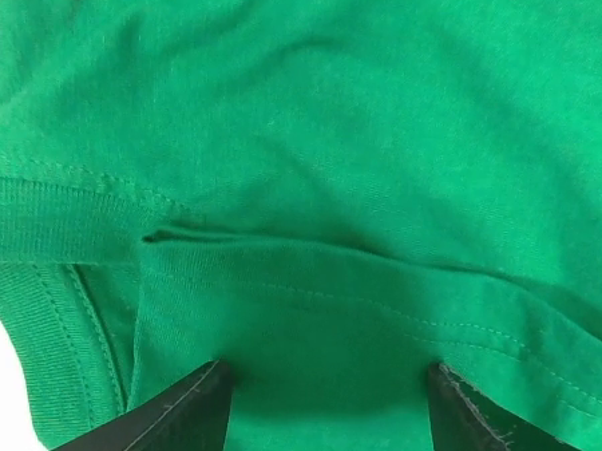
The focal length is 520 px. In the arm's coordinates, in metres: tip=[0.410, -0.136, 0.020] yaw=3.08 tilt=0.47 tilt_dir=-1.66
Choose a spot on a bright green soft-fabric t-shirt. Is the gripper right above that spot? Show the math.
Bright green soft-fabric t-shirt: pixel (335, 178)
Where the gripper would land: (327, 372)
Gap right in the image: about 0.002 m
Gap up in the image: about 0.054 m
Image right, in the arm's axes = (cos(yaw), sin(yaw)) = (cos(3.08), sin(3.08)) = (-0.998, 0.062)
Image up, in the arm's axes = (-sin(yaw), cos(yaw)) = (-0.062, -0.998)
Move = gap right * image right + gap up * image up = 0.002 * (-0.998, 0.062) + 0.054 * (-0.062, -0.998) = (-0.005, -0.054) m
Goal = tip + move = (0.410, -0.136) + (-0.005, -0.054) = (0.405, -0.190) m
Distance to move = sqrt((-0.005)^2 + (-0.054)^2) = 0.054 m
Lined up (within 0.02 m)? 0.054 >= 0.02, so no
